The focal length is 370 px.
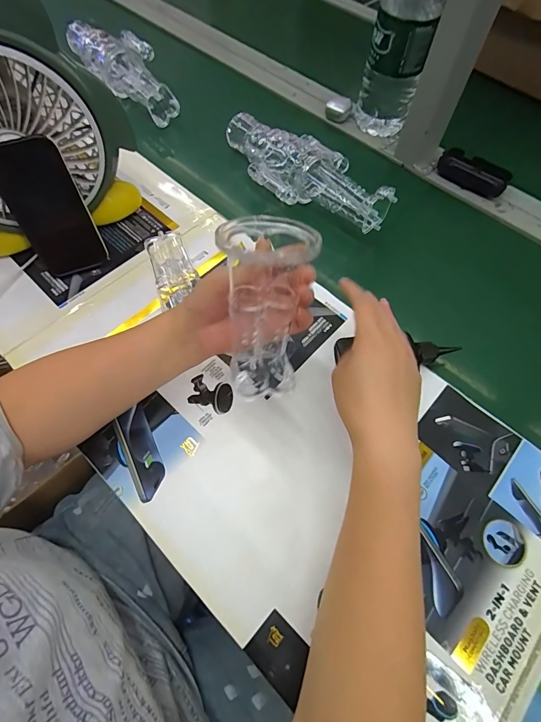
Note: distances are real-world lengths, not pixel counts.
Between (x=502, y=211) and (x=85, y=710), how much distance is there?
737 millimetres

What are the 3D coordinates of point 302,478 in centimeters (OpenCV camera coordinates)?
(3.3, 12.1, 37.6)

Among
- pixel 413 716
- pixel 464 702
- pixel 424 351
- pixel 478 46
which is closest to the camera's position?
pixel 413 716

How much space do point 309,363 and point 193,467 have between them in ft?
0.565

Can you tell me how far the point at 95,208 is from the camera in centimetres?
49.8

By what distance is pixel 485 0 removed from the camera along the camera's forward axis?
16.84 inches

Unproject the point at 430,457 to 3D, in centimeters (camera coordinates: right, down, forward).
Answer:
(16.8, 10.2, 38.7)

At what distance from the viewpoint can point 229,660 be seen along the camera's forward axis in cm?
43.2

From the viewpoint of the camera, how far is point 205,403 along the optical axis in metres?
0.405

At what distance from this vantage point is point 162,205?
544 mm

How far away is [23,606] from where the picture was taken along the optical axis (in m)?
0.241

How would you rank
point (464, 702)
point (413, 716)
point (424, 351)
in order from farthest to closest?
point (424, 351) → point (464, 702) → point (413, 716)

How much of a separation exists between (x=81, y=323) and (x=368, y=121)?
60.9 centimetres

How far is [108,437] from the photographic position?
38.8cm

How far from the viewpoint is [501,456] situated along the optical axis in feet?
1.275

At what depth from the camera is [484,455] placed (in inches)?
15.34

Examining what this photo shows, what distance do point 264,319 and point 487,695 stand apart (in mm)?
362

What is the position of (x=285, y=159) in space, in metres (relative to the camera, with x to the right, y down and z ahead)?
(0.023, -0.296, 0.540)

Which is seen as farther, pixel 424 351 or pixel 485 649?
pixel 424 351

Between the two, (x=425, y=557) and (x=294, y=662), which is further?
(x=425, y=557)

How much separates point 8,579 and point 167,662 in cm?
19.2

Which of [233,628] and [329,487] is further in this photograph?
[329,487]

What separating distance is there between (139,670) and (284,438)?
222 millimetres
